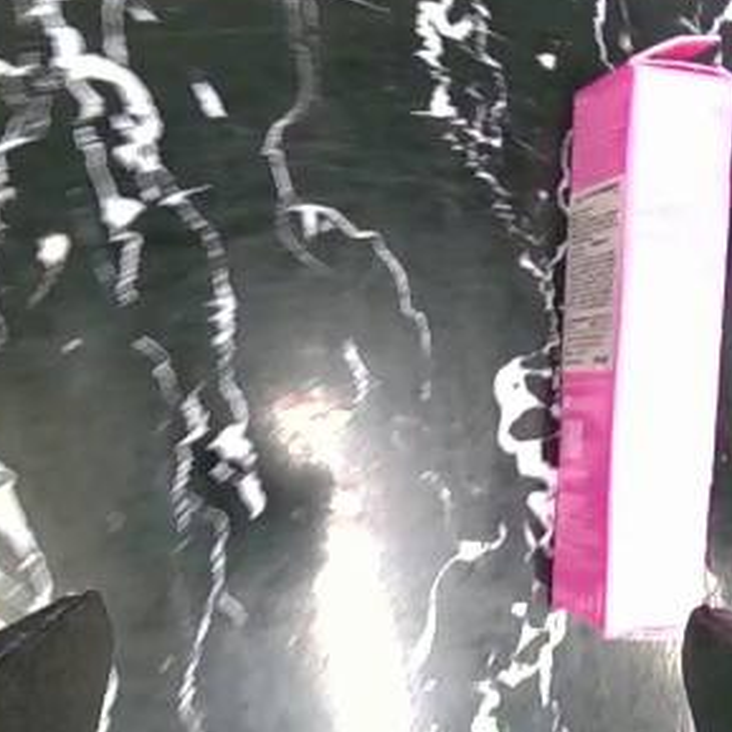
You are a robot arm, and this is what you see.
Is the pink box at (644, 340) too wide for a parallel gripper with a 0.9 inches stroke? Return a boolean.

true

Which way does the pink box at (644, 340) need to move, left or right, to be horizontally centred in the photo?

left

